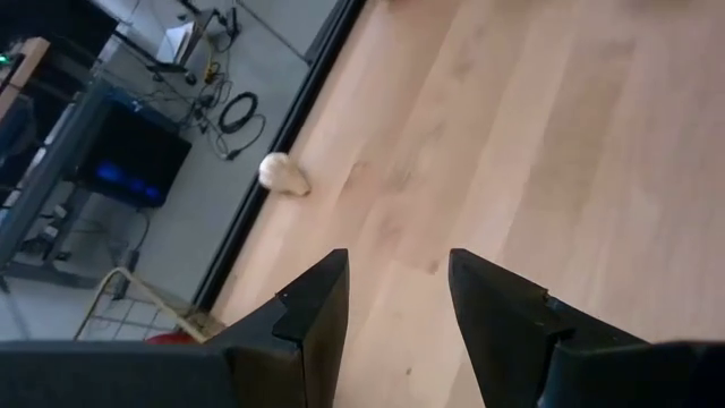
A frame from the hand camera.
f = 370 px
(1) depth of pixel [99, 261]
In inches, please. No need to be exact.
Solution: 95 inches
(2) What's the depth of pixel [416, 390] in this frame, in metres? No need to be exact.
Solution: 0.30 metres
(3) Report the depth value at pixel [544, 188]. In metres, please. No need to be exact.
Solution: 0.30 metres
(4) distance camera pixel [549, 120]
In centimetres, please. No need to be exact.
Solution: 32 centimetres
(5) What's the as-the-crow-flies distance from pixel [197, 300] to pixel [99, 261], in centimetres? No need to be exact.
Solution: 253 centimetres
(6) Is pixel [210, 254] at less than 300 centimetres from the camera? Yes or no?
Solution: Yes
